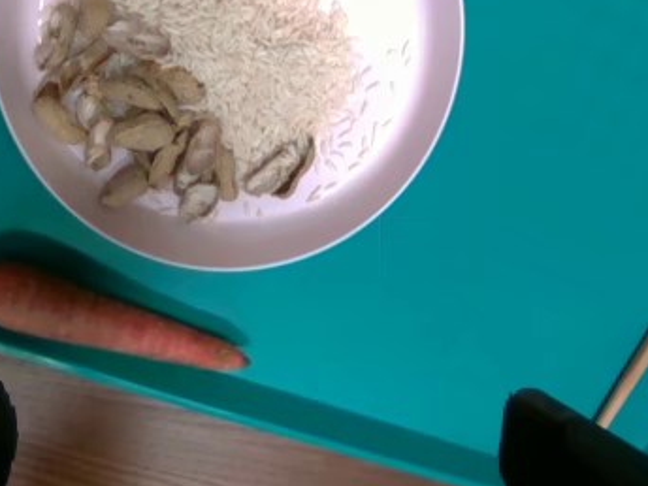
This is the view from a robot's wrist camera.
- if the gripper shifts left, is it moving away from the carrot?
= No.
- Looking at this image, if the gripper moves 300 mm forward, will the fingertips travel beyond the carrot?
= Yes.
